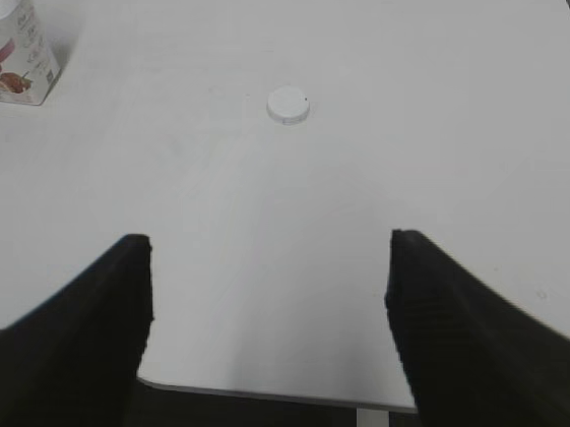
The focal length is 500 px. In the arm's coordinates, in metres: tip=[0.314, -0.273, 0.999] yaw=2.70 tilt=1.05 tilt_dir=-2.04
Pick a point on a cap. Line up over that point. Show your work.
Cap: at (288, 105)
Going straight down, the gripper lands at: (252, 425)
Offset right in the picture ≈ 0.031 m
Offset up in the picture ≈ 0.265 m
Picture right, in the arm's axes = (cos(yaw), sin(yaw)) = (cos(2.70), sin(2.70)) = (-0.904, 0.427)
Picture up, in the arm's axes = (-sin(yaw), cos(yaw)) = (-0.427, -0.904)
Move = offset right × picture right + offset up × picture up = 0.031 × (-0.904, 0.427) + 0.265 × (-0.427, -0.904) = (-0.141, -0.226) m
Target = tip + move = (0.314, -0.273) + (-0.141, -0.226) = (0.173, -0.499) m
Distance to move = √((-0.141)² + (-0.226)²) = 0.266 m
Lined up to begin with (within 0.02 m)? 0.266 ≥ 0.02, so no
